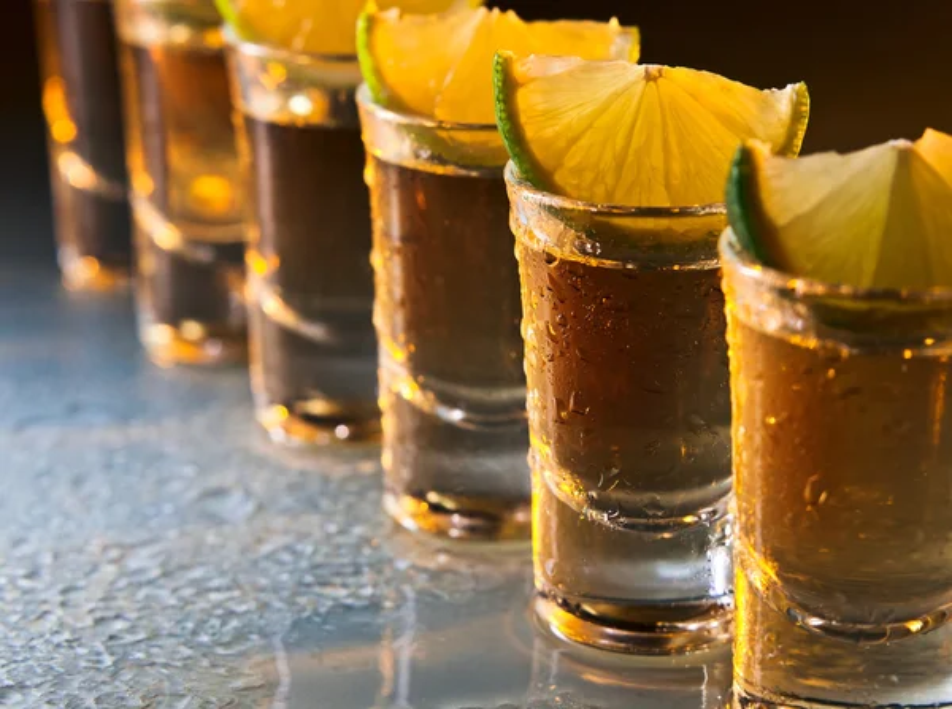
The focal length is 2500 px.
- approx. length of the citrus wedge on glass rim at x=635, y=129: 47 mm
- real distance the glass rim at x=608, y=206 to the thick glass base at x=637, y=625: 76 mm
